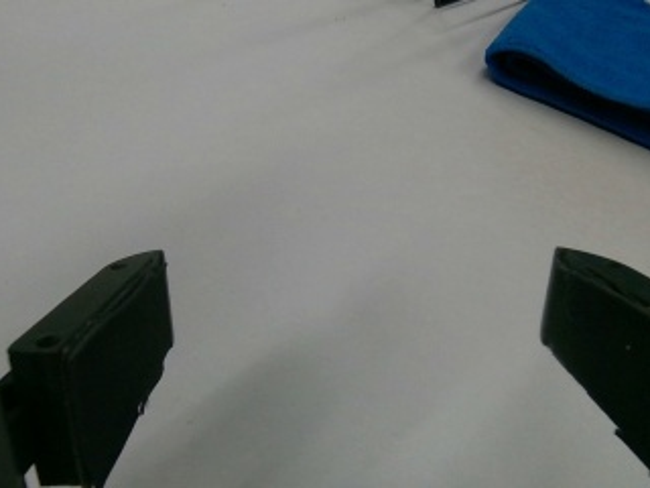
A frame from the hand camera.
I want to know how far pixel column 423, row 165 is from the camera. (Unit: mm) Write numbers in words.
two hundred ten millimetres
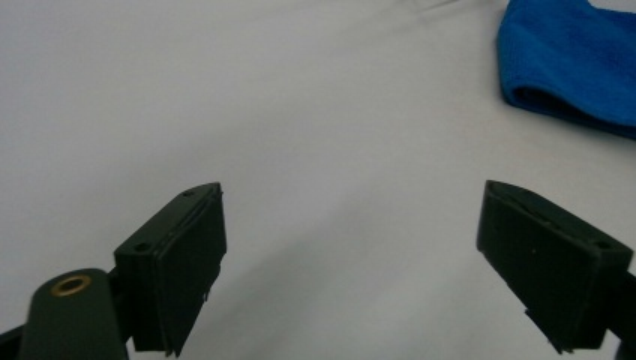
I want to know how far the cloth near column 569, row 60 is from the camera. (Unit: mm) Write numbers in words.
two hundred forty-six millimetres
